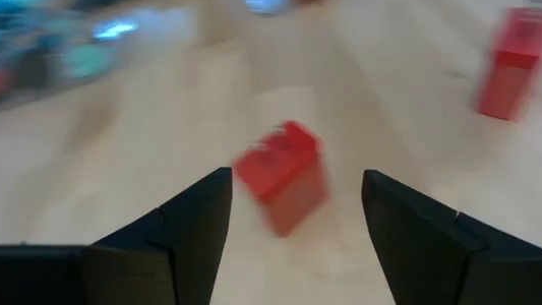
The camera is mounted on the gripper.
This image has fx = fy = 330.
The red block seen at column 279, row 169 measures 1.6 inches across.
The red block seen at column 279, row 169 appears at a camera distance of 6.7 inches.
